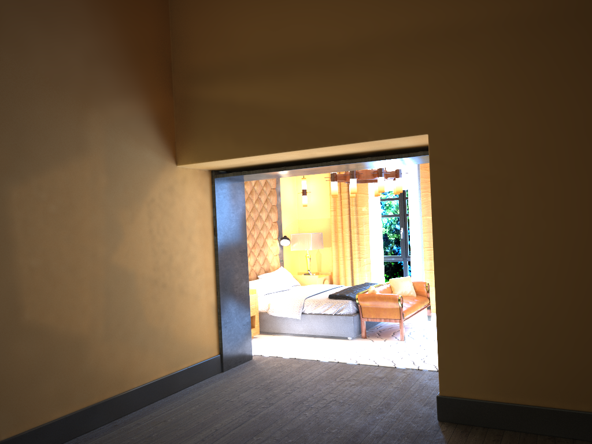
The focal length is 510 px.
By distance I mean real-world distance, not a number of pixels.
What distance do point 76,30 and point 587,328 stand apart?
4393mm

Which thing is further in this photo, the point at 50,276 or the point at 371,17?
the point at 371,17

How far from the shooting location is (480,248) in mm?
3761

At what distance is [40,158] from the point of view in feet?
12.3

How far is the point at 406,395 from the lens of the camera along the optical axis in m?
4.55

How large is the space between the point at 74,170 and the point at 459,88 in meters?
3.01

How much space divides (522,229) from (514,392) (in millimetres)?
1173

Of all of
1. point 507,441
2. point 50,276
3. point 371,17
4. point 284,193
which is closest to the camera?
point 507,441

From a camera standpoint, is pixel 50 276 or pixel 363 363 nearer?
pixel 50 276

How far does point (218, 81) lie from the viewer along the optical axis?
4820 millimetres

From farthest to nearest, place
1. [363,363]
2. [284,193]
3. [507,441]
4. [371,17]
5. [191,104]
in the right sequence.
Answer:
[284,193] > [363,363] > [191,104] > [371,17] > [507,441]

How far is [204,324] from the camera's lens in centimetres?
537

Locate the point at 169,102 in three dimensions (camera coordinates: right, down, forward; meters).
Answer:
(-1.24, -1.27, 5.02)

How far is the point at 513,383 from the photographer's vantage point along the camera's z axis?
3685 mm

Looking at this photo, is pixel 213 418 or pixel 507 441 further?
pixel 213 418

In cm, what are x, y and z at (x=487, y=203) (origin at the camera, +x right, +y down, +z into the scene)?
(139, -21, 373)

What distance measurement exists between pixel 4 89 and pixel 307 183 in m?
6.62

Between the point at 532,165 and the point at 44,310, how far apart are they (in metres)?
3.65

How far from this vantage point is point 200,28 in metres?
4.90

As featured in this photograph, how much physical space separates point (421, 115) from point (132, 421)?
3386 millimetres

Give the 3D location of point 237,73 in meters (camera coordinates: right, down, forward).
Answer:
(-0.53, -1.46, 4.71)

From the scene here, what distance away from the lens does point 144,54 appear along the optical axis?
4.75 m

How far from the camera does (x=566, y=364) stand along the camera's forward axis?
3.52 m
